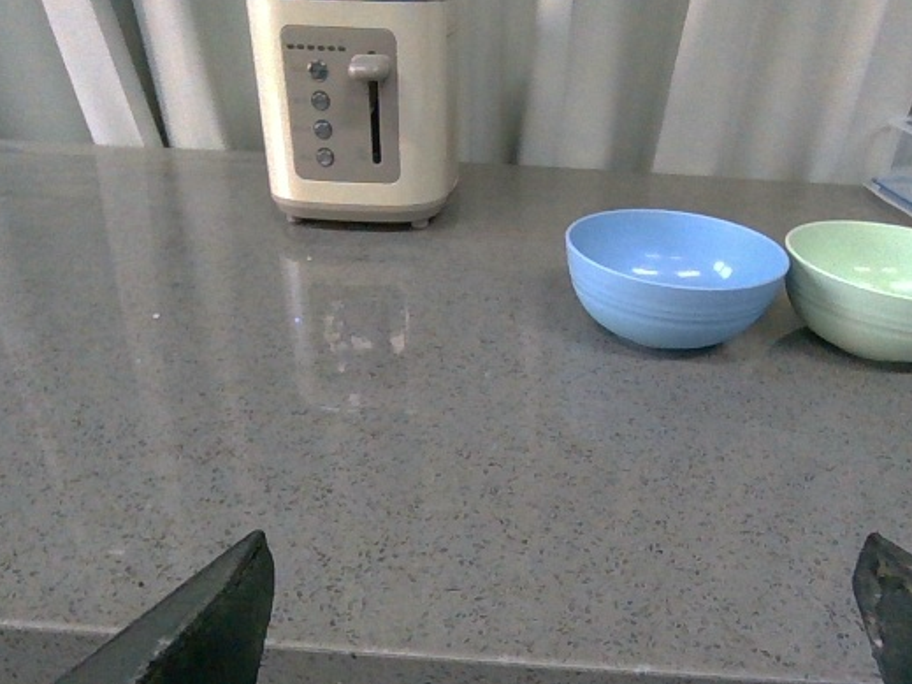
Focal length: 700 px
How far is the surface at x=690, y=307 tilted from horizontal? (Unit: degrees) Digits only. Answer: 76
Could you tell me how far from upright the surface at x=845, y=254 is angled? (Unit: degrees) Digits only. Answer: 33
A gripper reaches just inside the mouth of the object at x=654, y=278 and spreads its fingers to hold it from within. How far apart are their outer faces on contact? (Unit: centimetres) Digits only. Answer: 12.6
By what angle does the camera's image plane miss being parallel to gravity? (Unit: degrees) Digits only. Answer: 27
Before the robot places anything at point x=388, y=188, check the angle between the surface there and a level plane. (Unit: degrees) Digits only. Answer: 90
